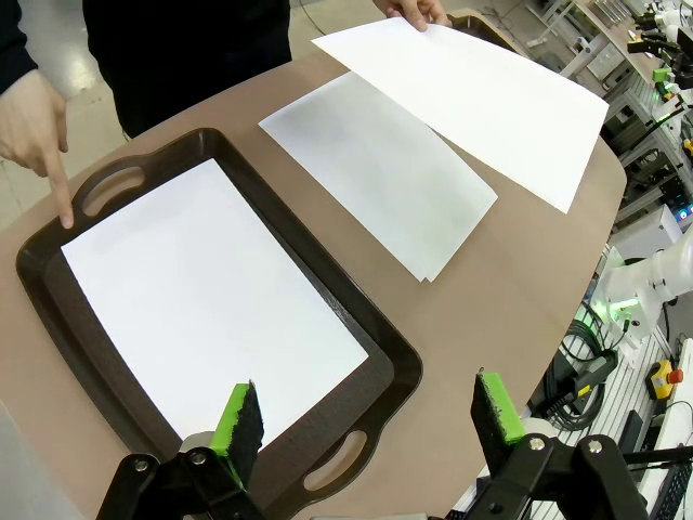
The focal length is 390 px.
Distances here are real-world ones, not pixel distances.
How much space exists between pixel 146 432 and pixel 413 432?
29.2 cm

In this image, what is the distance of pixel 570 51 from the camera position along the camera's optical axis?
10.500ft

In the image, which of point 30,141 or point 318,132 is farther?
point 318,132

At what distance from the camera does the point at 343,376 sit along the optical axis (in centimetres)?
41.4

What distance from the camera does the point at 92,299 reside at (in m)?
0.346

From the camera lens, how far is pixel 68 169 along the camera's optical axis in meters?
1.220

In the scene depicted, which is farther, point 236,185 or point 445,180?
point 445,180

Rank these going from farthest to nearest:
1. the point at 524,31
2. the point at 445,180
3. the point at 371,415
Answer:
the point at 524,31, the point at 445,180, the point at 371,415

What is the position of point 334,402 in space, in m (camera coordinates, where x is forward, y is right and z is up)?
(0.401, -0.019, -0.134)

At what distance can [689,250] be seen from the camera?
633mm

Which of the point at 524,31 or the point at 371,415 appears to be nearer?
the point at 371,415

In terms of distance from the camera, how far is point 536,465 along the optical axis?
8.1 centimetres

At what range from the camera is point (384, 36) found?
36.6 centimetres

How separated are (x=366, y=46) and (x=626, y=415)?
0.989 m

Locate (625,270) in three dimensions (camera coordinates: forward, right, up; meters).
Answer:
(0.792, 0.669, 0.016)

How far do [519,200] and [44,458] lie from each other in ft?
2.464

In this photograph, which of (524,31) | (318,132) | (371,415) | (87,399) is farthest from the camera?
(524,31)

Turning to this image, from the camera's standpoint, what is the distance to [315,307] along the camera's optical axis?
428 millimetres

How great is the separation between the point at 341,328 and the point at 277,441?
0.463 feet

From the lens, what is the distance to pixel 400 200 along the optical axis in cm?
51.9

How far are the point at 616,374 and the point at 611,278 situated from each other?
0.236 meters

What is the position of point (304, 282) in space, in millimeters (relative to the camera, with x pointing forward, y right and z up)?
(432, -52, -6)

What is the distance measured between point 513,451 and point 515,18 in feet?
13.684
